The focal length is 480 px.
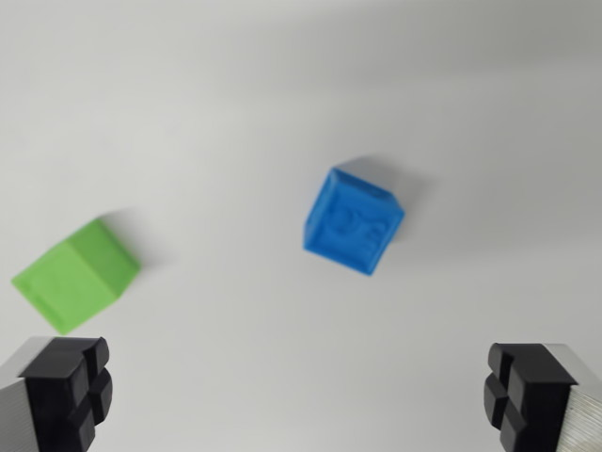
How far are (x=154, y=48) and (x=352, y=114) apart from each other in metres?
0.148

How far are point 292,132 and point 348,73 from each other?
0.192 ft

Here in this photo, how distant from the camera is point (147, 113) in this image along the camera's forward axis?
354 mm

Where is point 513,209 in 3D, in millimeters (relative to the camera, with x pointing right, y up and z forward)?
(161, 14, 376)

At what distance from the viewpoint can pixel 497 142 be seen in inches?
14.17

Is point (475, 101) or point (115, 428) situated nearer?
point (475, 101)

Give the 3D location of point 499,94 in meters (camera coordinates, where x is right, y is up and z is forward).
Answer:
(0.139, 0.097, 0.349)

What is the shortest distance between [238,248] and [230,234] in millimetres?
13

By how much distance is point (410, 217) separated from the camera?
1.241 feet

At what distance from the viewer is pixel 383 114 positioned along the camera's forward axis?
353mm

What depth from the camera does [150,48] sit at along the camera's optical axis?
0.340 m

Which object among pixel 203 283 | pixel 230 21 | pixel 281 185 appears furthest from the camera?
pixel 203 283

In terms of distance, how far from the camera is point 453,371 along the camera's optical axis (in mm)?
423

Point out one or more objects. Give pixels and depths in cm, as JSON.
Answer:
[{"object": "blue cube", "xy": [353, 221], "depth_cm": 32.9}, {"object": "green cube", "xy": [77, 275], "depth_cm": 33.9}]

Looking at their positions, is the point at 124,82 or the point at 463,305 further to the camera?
the point at 463,305

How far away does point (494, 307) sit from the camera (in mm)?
403

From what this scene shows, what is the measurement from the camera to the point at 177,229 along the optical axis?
382mm

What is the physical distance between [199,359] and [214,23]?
0.274m
